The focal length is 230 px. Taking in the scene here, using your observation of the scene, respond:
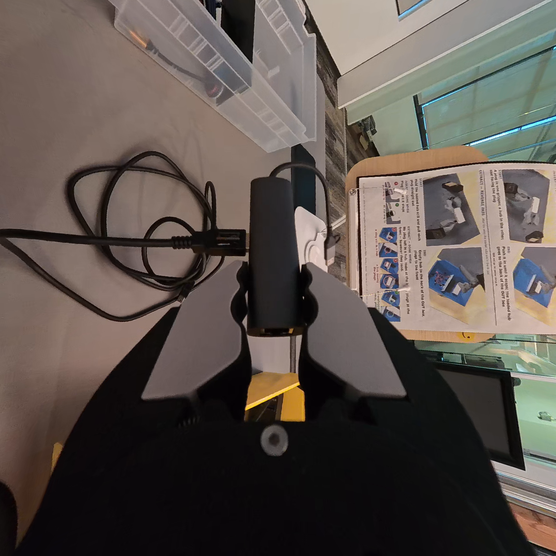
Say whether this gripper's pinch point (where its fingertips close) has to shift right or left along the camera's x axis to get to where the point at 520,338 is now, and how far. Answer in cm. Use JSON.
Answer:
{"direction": "right", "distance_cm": 455.3}

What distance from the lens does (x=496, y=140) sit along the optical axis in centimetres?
420.9

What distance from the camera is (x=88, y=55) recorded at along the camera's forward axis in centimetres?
23.4

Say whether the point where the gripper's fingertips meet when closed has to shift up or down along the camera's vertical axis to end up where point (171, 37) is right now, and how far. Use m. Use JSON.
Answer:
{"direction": "up", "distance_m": 0.261}

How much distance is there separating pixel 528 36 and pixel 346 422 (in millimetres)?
3919

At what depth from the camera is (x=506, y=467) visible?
9.266 ft

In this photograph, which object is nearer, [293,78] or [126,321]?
[126,321]

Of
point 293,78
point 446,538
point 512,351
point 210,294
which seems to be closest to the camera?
point 446,538

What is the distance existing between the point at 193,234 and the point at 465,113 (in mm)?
5243

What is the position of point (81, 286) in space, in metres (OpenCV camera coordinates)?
(-0.185, 0.008, 0.220)

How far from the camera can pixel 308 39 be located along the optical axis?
43.2cm

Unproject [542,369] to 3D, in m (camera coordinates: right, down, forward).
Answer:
(4.055, 1.408, 3.571)

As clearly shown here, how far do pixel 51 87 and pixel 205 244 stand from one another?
0.237 meters

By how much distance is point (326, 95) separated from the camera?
2658 millimetres

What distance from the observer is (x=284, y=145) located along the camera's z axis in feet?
1.414

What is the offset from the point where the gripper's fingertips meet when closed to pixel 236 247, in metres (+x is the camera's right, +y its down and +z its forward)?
(-0.022, -0.011, -0.011)

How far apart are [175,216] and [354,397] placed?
0.991 ft

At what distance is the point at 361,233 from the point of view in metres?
0.431

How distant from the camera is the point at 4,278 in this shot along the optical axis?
0.596 feet

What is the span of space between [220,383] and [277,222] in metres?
0.098

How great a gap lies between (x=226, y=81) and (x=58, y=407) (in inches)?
15.90

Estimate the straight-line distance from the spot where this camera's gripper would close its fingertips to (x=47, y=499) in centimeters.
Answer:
12.0

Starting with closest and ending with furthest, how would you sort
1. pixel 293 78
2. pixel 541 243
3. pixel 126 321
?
pixel 126 321
pixel 541 243
pixel 293 78

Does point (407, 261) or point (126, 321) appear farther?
point (407, 261)

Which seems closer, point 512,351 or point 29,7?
point 29,7

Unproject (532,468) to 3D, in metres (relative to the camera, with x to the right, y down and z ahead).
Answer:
(2.930, 2.194, 2.684)

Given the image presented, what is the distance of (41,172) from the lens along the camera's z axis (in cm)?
20.2
